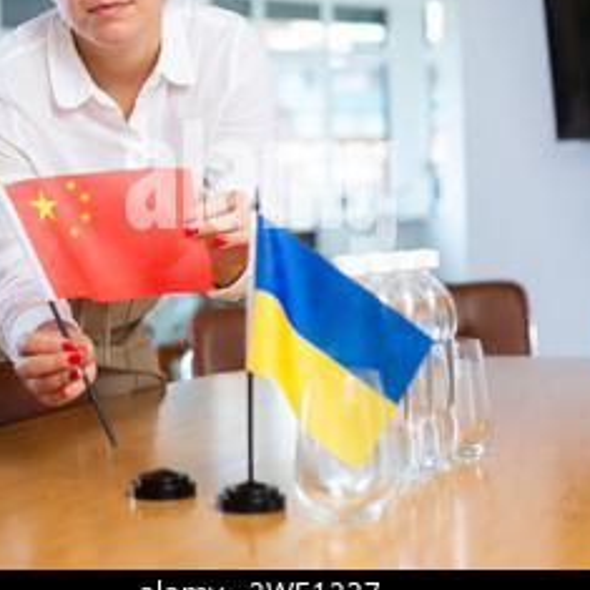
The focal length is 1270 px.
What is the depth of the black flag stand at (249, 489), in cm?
113.4
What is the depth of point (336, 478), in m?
1.069
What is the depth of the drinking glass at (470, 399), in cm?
137.2
